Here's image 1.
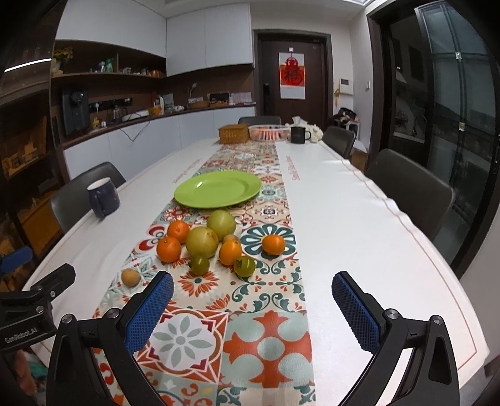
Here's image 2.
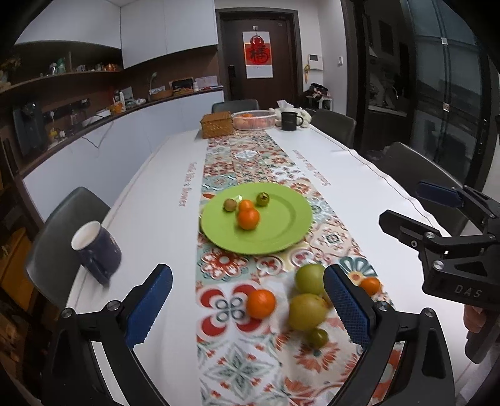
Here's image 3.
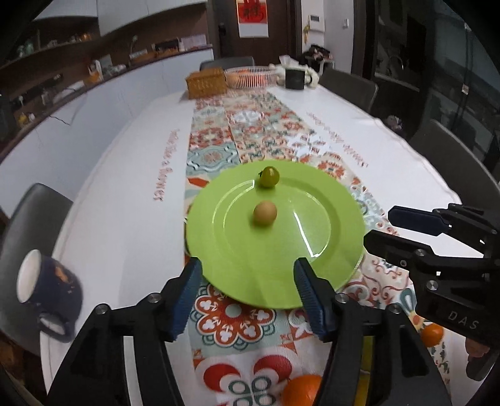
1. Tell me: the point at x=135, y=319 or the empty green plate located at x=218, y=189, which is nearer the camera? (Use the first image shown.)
point at x=135, y=319
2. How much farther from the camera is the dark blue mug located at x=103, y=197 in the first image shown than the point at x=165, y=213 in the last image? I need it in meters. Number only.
0.125
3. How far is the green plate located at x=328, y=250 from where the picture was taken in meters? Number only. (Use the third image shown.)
0.201
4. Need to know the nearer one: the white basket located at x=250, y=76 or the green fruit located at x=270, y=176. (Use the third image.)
green fruit
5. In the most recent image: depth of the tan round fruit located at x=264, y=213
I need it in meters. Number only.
0.221
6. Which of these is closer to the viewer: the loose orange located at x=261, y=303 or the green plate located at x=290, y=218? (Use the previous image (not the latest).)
loose orange
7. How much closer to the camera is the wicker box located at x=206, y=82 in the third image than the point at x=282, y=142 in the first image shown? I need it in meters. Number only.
0.432
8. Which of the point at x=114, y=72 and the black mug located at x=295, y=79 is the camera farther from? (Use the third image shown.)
point at x=114, y=72
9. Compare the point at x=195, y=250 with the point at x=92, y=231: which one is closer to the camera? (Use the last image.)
point at x=195, y=250
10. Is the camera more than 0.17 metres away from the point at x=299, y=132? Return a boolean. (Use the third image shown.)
True
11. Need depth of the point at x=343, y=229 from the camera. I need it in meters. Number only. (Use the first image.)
0.331
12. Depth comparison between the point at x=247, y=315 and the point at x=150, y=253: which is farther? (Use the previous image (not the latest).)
point at x=150, y=253
